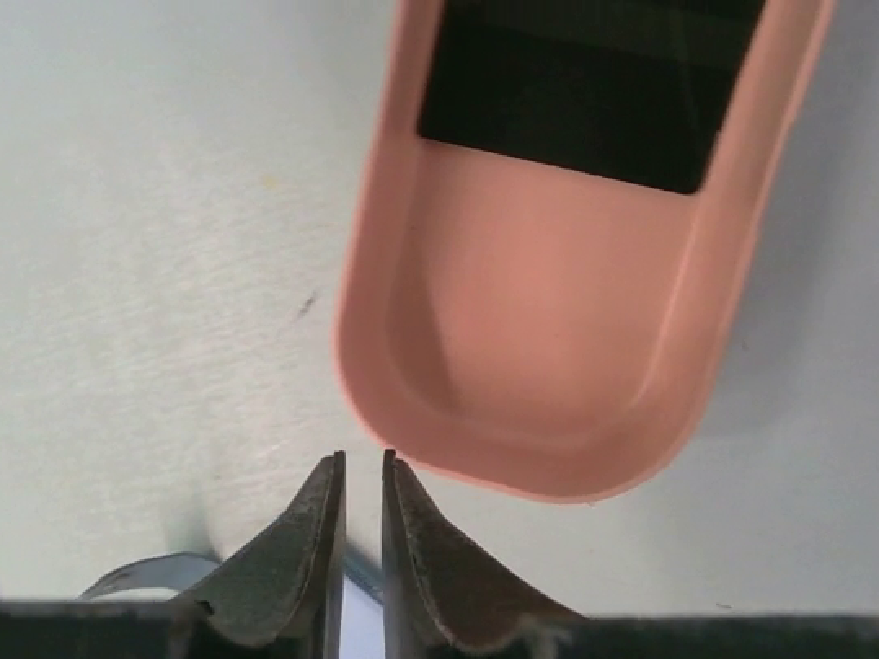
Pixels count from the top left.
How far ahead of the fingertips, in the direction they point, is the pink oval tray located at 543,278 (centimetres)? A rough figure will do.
9 centimetres more.
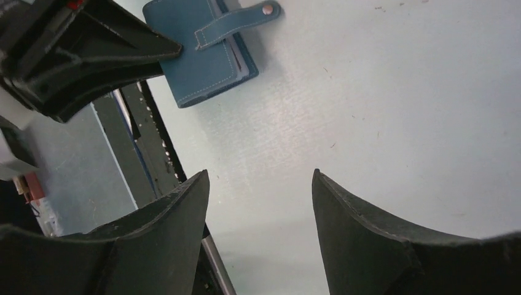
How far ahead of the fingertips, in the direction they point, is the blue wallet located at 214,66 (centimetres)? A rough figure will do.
13 centimetres more.
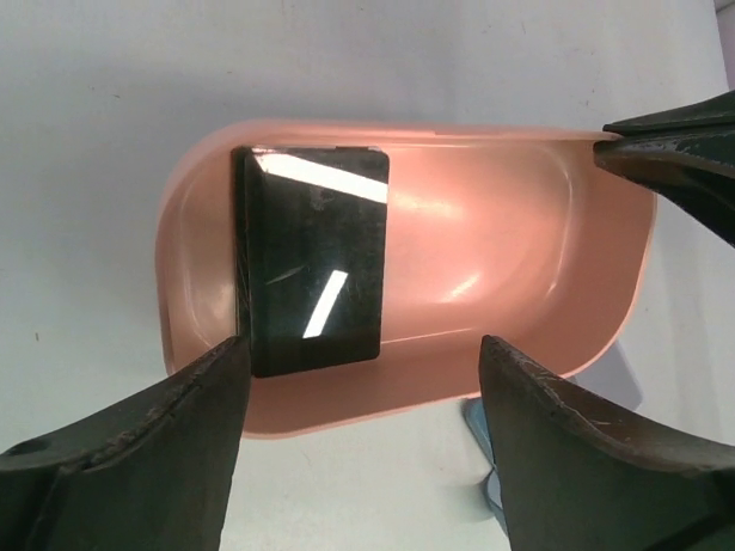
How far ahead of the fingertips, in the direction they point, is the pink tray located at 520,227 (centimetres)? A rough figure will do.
8 centimetres more.
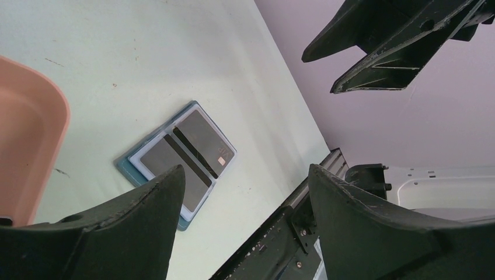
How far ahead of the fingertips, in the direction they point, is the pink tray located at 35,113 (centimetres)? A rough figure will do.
7 centimetres more.
